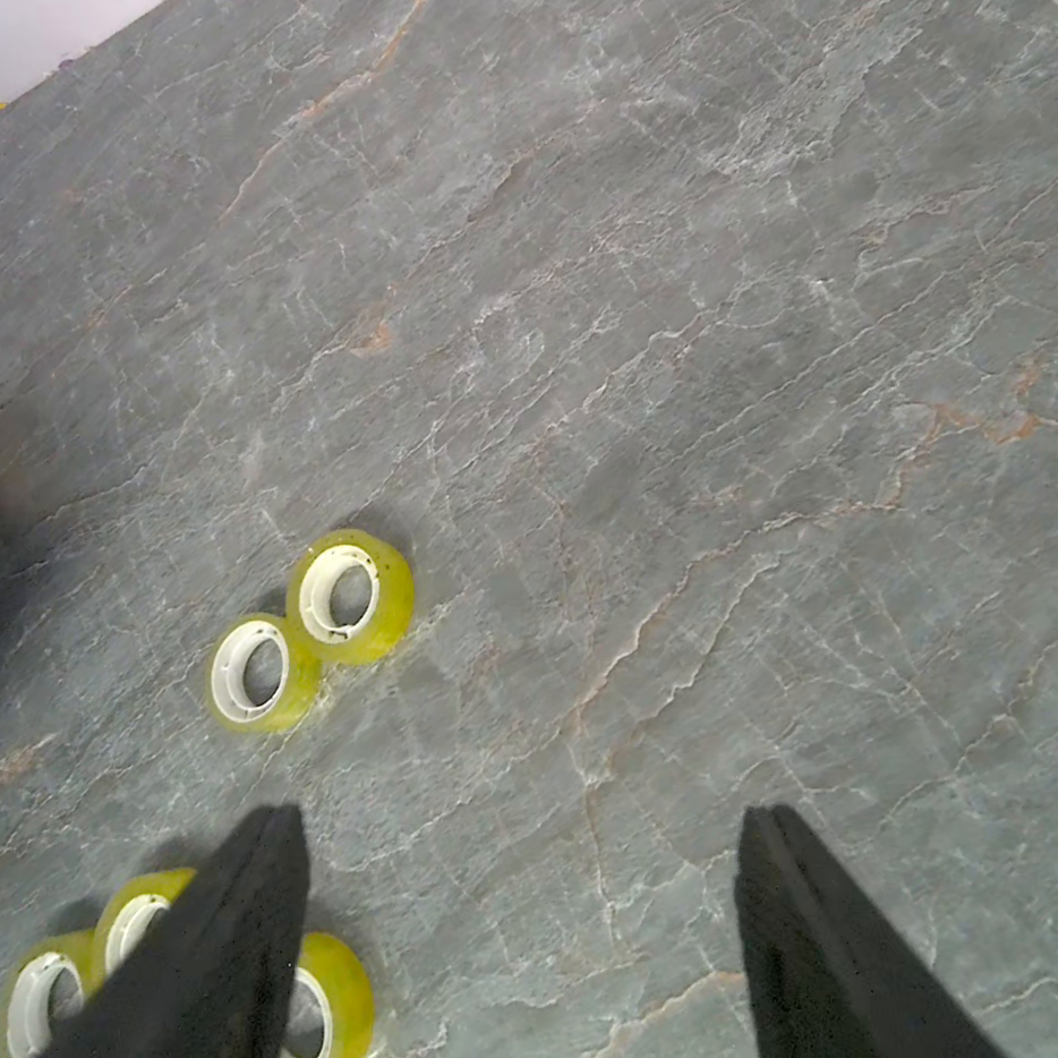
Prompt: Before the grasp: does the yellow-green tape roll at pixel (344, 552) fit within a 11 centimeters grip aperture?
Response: Yep

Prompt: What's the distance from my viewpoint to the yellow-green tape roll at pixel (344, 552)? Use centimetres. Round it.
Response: Around 31 centimeters

